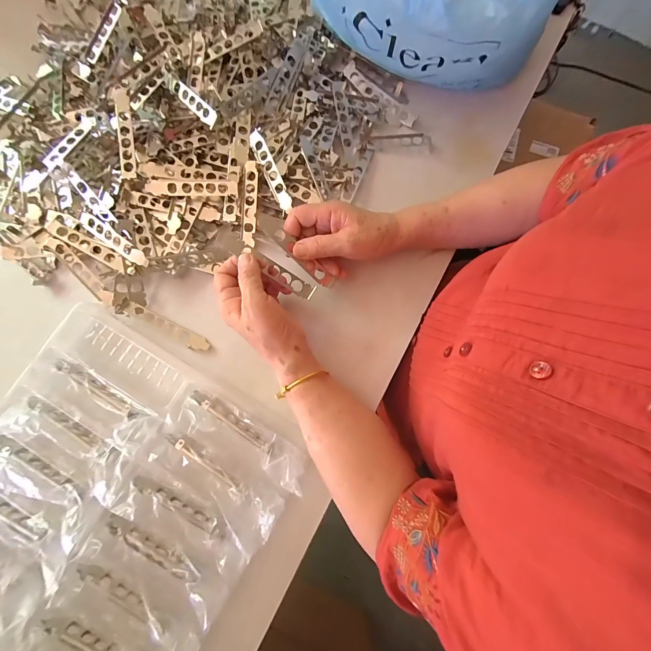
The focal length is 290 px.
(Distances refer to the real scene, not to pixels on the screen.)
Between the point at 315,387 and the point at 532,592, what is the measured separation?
216 millimetres

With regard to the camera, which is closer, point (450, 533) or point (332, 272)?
point (450, 533)

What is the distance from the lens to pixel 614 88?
4.857ft

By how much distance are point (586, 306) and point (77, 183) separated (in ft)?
1.703

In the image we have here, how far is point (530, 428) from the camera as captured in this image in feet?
0.604

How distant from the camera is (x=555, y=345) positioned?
19.9cm

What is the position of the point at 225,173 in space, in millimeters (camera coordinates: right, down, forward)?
(-133, -203, 393)

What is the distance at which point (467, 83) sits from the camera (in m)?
0.426

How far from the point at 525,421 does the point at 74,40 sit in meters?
0.739

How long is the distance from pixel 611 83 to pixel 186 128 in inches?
85.13

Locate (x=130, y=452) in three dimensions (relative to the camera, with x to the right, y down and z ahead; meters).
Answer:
(-0.218, 0.142, 0.328)

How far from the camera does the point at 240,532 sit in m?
0.315

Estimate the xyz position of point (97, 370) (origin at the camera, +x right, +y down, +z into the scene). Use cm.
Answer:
(-27.0, 5.4, 34.8)

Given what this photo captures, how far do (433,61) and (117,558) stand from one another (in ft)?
2.225

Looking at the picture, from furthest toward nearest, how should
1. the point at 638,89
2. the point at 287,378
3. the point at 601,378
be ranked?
the point at 638,89
the point at 287,378
the point at 601,378

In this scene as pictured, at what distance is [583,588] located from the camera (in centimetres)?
14.8

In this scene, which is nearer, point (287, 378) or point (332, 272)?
point (287, 378)

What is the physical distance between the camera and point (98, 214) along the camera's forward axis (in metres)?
0.373

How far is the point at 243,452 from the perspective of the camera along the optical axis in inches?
13.43

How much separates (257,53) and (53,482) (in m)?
0.611

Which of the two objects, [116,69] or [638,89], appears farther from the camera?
[638,89]

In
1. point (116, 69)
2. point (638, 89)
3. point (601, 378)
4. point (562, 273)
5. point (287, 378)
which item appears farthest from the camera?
point (638, 89)

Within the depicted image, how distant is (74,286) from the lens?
388 millimetres
